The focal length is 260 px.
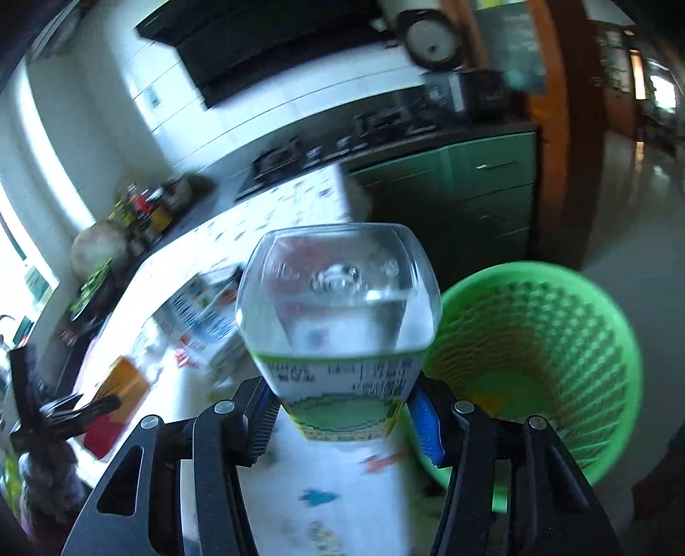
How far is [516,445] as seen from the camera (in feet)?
0.192

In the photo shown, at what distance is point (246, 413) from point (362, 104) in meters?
1.296

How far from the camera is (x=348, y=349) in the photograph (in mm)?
64

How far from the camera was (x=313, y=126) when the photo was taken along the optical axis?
1.054m

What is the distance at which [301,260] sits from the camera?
0.074 meters

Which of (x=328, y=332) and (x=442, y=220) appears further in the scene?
(x=442, y=220)

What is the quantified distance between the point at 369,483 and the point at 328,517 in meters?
0.046

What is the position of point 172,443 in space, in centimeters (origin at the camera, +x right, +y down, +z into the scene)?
(-5.4, 4.9, 6.1)

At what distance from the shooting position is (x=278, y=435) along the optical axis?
0.717ft

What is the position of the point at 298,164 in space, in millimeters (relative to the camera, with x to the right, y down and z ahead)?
(-152, -450, 846)

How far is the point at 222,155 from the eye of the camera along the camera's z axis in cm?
110.2

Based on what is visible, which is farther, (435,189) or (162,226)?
(162,226)

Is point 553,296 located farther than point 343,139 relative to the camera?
No

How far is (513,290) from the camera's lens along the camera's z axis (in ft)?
0.944

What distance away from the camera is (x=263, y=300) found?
68mm

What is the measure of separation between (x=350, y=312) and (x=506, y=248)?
1.186 metres

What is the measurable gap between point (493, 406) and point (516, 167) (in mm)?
823

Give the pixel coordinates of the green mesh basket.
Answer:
(557, 342)
